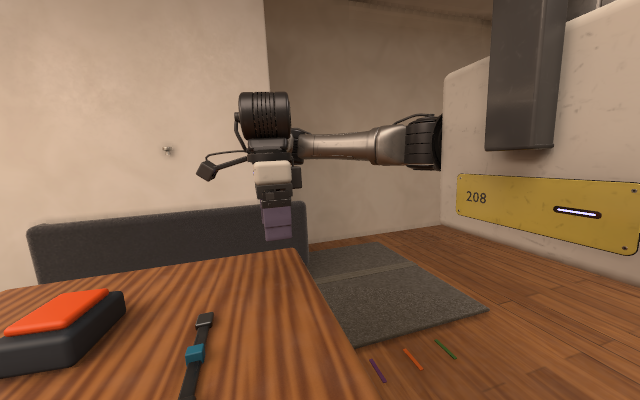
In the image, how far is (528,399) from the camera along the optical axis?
40.20 inches

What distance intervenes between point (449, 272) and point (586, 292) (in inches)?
33.89

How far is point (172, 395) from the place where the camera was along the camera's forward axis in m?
0.267

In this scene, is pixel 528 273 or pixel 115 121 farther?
pixel 528 273

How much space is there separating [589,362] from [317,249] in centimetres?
212.4

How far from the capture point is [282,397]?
25.8 cm

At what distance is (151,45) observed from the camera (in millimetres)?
1524

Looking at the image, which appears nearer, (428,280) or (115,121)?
(115,121)

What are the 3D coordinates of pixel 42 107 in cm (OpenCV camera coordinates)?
(-160.1, -53.4, 142.0)

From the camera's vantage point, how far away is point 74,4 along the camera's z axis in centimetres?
139.6

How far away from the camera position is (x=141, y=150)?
1.588m

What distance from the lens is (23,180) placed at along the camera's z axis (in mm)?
1443

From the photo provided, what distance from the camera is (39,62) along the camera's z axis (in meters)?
1.389

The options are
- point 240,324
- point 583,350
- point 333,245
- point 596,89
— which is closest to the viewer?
point 596,89

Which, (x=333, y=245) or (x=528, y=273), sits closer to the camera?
(x=528, y=273)

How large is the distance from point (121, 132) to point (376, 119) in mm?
2523

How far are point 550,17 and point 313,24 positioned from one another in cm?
298.6

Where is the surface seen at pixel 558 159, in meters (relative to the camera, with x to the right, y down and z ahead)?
(0.272, -0.046, 0.281)

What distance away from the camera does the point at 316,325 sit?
1.205 ft

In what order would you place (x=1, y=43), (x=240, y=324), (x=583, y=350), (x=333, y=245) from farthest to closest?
1. (x=333, y=245)
2. (x=1, y=43)
3. (x=583, y=350)
4. (x=240, y=324)

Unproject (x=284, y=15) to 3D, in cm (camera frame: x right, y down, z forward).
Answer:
(-37.2, -193.4, 258.1)

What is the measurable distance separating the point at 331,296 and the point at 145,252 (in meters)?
1.284

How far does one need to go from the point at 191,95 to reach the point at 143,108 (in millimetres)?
299
